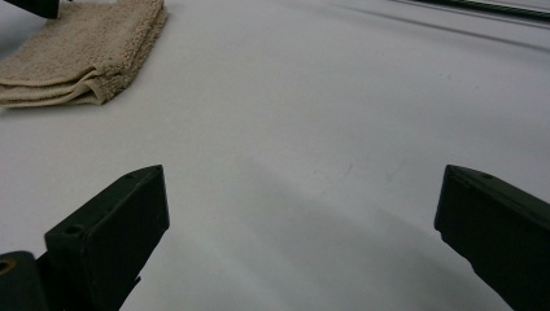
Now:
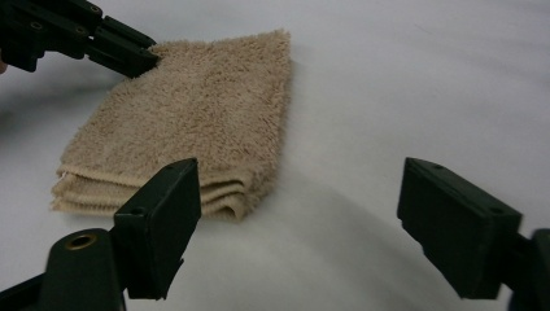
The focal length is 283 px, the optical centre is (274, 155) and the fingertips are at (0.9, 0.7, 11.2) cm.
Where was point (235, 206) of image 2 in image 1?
[93, 87]
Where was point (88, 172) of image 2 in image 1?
[6, 81]
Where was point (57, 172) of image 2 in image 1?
out of view
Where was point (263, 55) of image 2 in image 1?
[141, 6]
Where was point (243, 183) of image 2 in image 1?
[96, 68]
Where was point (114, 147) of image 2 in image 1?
[28, 66]
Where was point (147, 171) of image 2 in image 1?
[47, 77]
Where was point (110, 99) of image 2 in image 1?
[31, 40]
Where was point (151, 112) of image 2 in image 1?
[58, 45]
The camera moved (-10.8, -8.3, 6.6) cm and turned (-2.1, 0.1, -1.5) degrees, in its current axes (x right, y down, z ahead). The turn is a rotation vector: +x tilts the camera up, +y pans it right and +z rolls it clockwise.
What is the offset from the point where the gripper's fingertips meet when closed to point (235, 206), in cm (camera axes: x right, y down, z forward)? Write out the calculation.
Match in image 1: (93, 87)
Lens distortion: small
Without the rotation = (93, 87) rotated by (2.1, -0.1, 1.5) degrees = (93, 71)
Shift in x = 93 - 235 = -142 px
Pixels from centre = 93 - 274 = -181 px
Depth = (focal length * move right - pixels from centre * move ahead) / shift = (283 * (-10.8) - (-181) * 6.6) / (-142) = (-3056.4 - (-1194.6)) / (-142) = -1861.8 / (-142) = 13.1 cm
Right of the camera = (x - centre x) * depth / focal length = (235 - 274) * 13.1 / 283 = -1.8 cm
Down from the camera = (y - centre y) * depth / focal length = (206 - 155) * 13.1 / 283 = 2.4 cm
Offset = (right, down, depth) - fingertips = (-1.8, 2.4, 13.1) - (0.9, 0.7, 11.2) = (-2.7, 1.7, 1.9) cm
Between the fingers? no
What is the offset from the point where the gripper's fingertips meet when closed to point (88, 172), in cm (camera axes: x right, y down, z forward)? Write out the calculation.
Match in image 1: (6, 81)
Lens distortion: small
Without the rotation = (6, 81) rotated by (2.1, -0.1, 1.5) degrees = (4, 63)
Shift in y = 63 - 172 = -109 px
Pixels from centre = 63 - 155 = -92 px
Depth = (focal length * move down - pixels from centre * move ahead) / shift = (283 * (-8.3) - (-92) * 6.6) / (-109) = (-2348.9 - (-607.2)) / (-109) = -1741.7 / (-109) = 16.0 cm
Right of the camera = (x - centre x) * depth / focal length = (88 - 274) * 16.0 / 283 = -10.5 cm
Down from the camera = (y - centre y) * depth / focal length = (172 - 155) * 16.0 / 283 = 1.0 cm
Offset = (right, down, depth) - fingertips = (-10.5, 1.0, 16.0) - (0.9, 0.7, 11.2) = (-11.4, 0.3, 4.8) cm
Between the fingers? no
